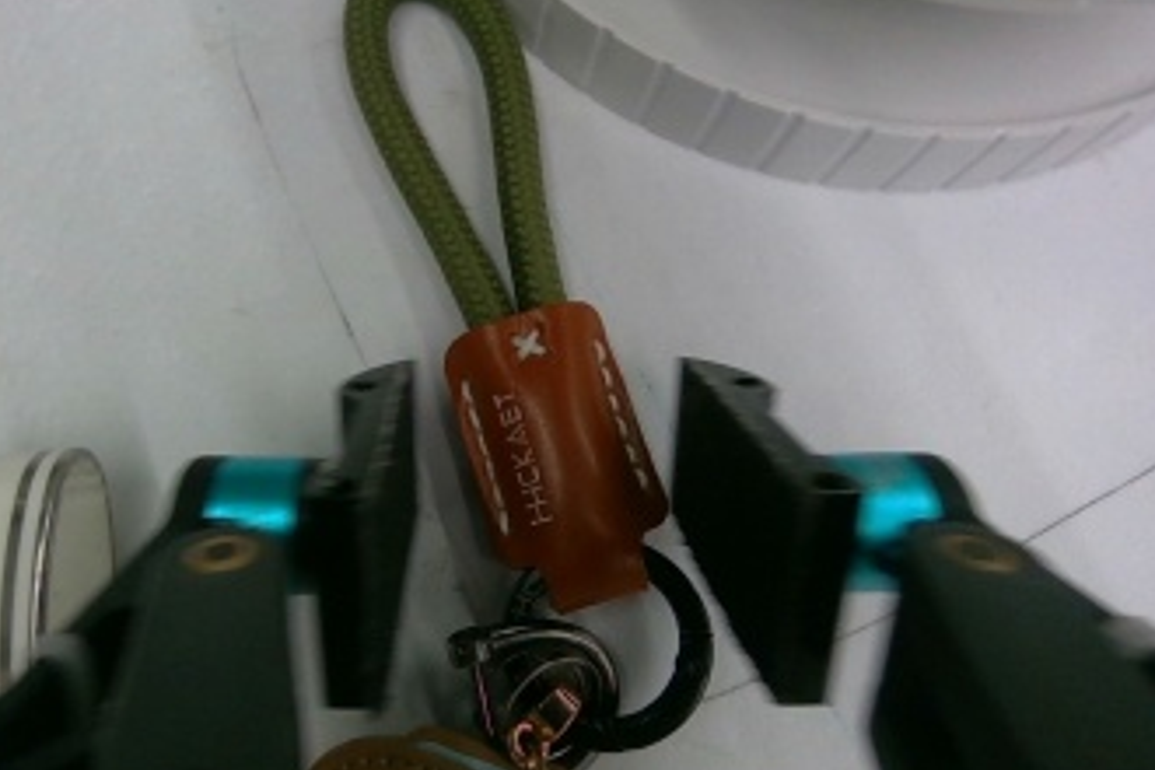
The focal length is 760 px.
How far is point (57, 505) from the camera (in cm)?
9.2
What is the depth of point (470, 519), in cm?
11.0
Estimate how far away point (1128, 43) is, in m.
0.115
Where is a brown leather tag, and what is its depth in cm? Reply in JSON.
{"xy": [575, 498], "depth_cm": 9.8}
